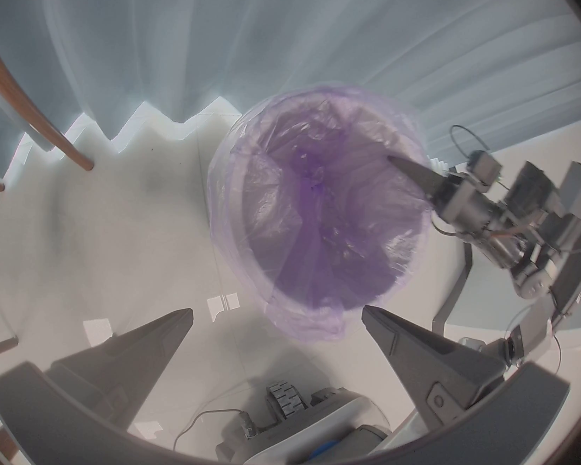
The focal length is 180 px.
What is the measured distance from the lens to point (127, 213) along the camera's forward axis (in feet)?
1.087

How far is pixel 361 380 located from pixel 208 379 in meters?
0.639

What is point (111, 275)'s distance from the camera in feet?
1.024

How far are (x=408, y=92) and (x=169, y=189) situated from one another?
795 millimetres

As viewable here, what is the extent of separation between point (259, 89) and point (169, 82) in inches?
9.87

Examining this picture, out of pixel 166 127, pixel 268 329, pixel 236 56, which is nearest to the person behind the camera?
pixel 236 56

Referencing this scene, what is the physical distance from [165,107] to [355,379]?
3.744 ft

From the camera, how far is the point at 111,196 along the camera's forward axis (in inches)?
12.15

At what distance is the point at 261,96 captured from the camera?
1.448ft

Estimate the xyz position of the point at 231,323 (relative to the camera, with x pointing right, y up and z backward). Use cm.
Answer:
(-16.2, -25.8, -47.0)

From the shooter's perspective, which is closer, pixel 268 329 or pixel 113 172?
pixel 113 172

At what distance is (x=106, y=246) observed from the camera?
12.00 inches

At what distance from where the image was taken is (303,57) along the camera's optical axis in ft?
0.994

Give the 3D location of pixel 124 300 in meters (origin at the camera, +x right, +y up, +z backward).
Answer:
(-0.399, -0.175, -0.328)

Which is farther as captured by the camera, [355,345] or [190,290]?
[355,345]

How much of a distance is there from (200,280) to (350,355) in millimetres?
614

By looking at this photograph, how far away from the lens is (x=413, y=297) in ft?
2.914

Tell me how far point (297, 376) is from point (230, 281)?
0.403 metres

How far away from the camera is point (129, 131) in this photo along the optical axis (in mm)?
326

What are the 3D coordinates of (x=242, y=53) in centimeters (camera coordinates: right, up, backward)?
(-10.3, 41.6, -30.2)

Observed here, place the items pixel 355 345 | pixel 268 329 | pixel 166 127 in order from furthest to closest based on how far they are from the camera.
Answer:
pixel 355 345
pixel 268 329
pixel 166 127

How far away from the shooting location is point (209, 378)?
1.368 feet

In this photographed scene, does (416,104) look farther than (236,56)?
Yes
